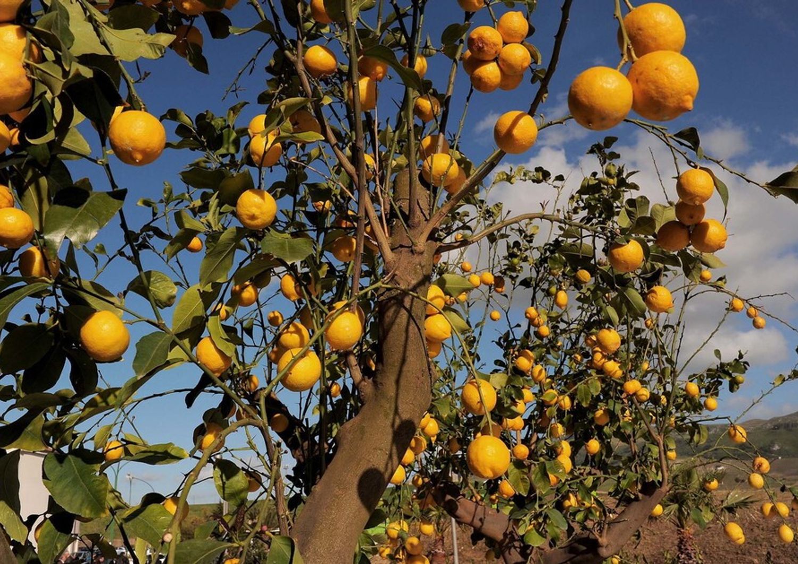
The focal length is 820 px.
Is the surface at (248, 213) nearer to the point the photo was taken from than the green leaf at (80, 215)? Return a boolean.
false
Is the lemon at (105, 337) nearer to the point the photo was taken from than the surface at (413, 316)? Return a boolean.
true
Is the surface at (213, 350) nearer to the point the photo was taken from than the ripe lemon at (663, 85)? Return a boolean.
false
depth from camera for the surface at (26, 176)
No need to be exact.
around 93 centimeters
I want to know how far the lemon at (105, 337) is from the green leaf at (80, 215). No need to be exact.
around 14 centimeters
